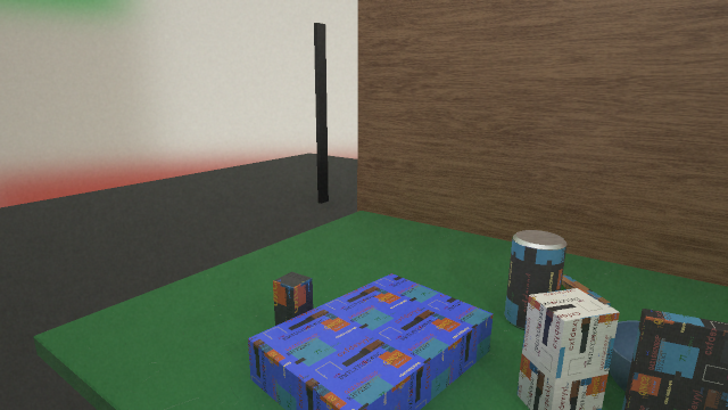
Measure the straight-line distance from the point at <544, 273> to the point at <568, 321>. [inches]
6.7

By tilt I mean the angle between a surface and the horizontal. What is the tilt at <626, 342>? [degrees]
73

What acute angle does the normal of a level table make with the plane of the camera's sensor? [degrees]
16

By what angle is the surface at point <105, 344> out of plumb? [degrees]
90

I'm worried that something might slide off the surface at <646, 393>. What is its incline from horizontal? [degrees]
90

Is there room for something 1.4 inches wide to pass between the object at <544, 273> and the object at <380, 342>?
yes

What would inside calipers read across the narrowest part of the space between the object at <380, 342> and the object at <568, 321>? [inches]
2.3

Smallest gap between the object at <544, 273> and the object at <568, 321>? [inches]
3.9

